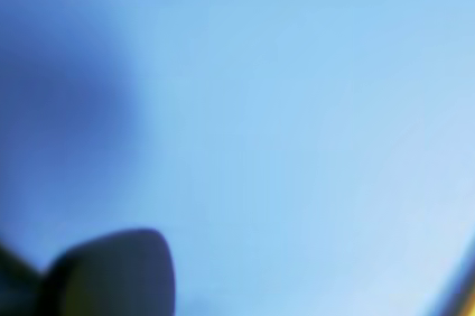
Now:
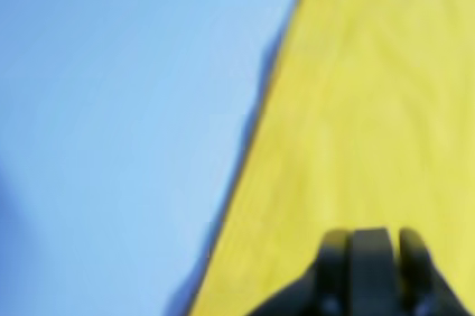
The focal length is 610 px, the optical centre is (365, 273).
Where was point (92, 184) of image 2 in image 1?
out of view
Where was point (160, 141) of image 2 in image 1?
out of view
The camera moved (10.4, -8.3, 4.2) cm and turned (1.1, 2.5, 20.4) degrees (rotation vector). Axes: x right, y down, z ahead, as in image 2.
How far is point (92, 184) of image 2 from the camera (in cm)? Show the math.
In image 1: out of view, so can't triangulate
Depth ≈ 20.5 cm
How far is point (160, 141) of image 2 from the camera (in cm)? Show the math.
In image 1: out of view, so can't triangulate
Depth ≈ 21.6 cm
